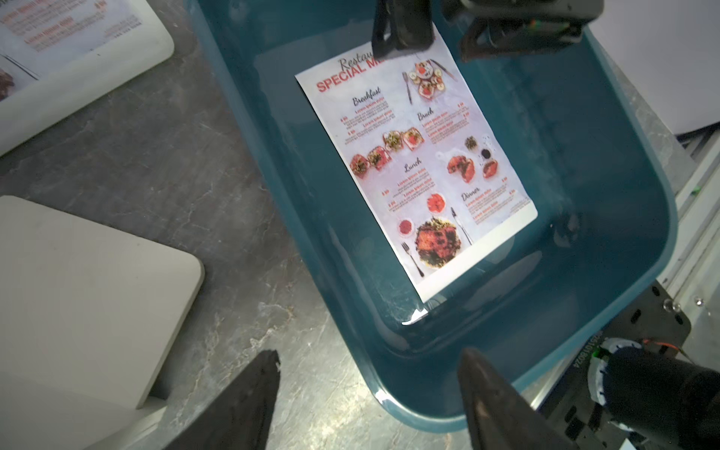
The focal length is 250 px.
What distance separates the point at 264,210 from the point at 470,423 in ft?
0.595

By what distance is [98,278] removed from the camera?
181 mm

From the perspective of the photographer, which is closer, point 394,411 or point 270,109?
point 394,411

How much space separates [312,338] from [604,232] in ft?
0.823

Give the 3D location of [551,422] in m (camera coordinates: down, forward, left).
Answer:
(0.160, 0.215, -0.161)

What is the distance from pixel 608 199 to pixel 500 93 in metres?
0.127

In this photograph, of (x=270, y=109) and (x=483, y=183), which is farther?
(x=483, y=183)

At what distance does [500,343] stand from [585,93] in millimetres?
197

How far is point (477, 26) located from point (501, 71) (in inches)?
5.35

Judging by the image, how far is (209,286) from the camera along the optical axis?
19.3cm

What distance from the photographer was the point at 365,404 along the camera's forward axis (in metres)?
0.199

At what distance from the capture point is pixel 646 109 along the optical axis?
28.5 centimetres

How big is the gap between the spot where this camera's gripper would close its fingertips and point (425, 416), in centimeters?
7.1

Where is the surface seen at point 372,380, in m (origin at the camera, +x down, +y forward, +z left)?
(0.078, 0.133, -0.005)

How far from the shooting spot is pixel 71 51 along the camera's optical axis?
0.558ft

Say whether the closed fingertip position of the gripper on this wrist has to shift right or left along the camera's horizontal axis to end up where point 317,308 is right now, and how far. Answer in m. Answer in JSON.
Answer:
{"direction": "left", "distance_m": 0.037}

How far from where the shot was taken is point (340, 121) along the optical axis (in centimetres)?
22.0

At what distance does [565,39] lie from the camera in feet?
0.502

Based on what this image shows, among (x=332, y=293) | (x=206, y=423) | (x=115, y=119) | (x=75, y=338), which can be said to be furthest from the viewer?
(x=115, y=119)

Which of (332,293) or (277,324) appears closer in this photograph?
(332,293)

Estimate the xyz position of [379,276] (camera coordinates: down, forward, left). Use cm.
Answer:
(4.2, 21.0, -1.4)

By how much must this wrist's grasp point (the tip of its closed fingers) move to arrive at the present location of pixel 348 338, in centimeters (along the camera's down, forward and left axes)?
(0.7, 3.8, 0.8)

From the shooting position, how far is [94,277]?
18.0cm

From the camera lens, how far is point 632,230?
0.191 m

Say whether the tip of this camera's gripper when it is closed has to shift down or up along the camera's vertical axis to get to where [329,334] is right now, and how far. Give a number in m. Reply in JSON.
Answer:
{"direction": "down", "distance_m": 0.033}

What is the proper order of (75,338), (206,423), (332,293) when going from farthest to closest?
(75,338)
(332,293)
(206,423)

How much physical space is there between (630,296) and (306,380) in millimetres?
237
